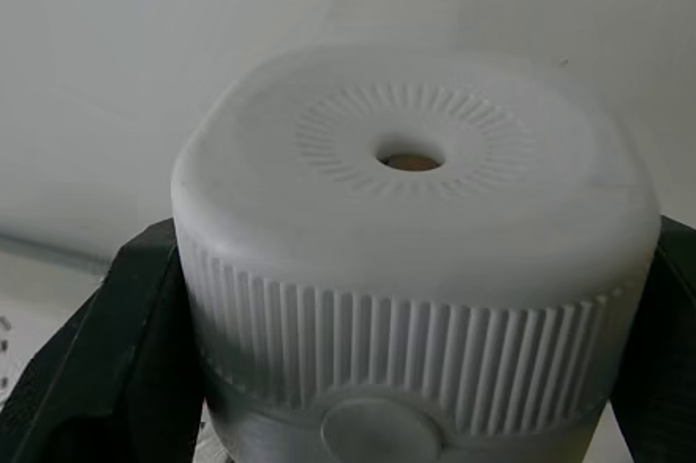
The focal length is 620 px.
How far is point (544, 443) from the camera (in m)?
0.071
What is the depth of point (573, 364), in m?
0.065
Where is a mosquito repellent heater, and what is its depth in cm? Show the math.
Location: (419, 228)
Opposite edges: (183, 265), (636, 302)
Size in pixels = √((636 - 183)² + (302 - 265)²) = 455 px
Real size ≈ 5.0 cm
Depth = focal length · real size / size in pixels = 620 · 5.0 / 455 = 6.8 cm
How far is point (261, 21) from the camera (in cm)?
17.6
